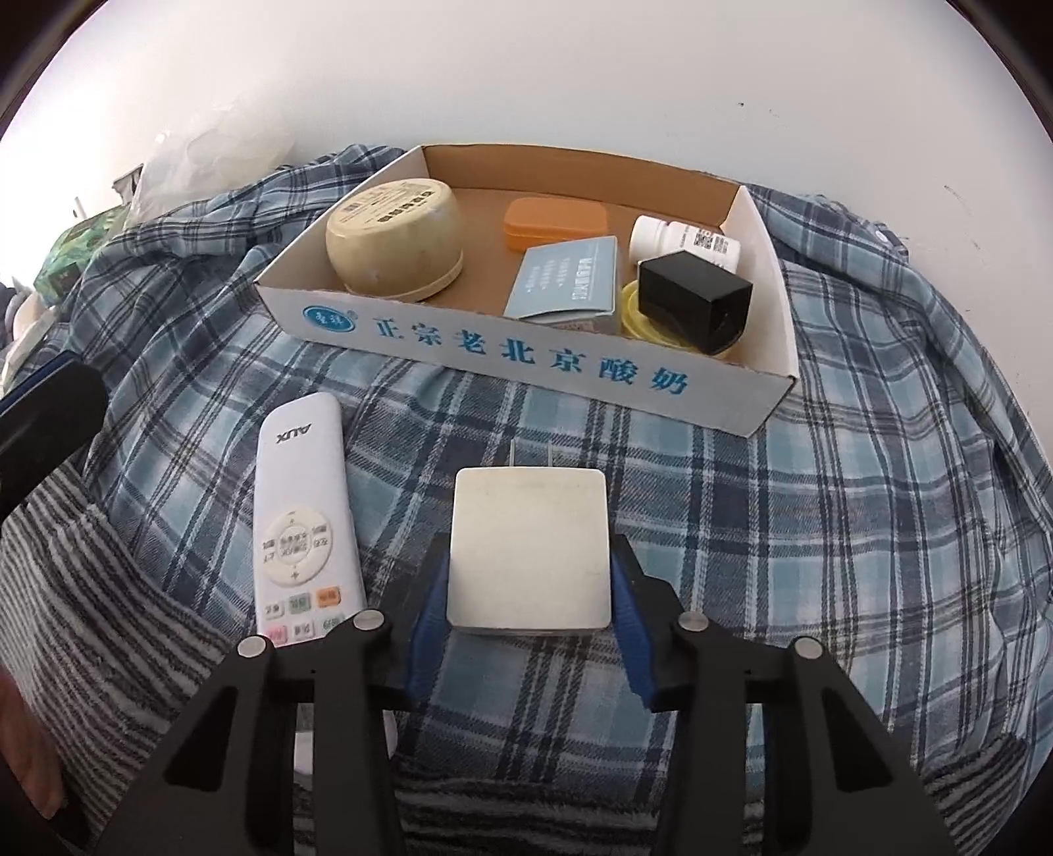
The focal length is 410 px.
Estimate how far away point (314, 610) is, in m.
0.101
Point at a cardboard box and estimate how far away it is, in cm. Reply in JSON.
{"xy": [459, 328], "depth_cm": 14.2}
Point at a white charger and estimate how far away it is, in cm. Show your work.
Location: (528, 536)
Endpoints: (450, 549), (609, 549)
Size in the image = 609 - 450 = 159 px
Real size ≈ 4.5 cm
Depth = focal length · real size / size in the image = 410 · 4.5 / 159 = 11.6 cm
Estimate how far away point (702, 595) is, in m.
0.118
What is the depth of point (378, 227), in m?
0.156
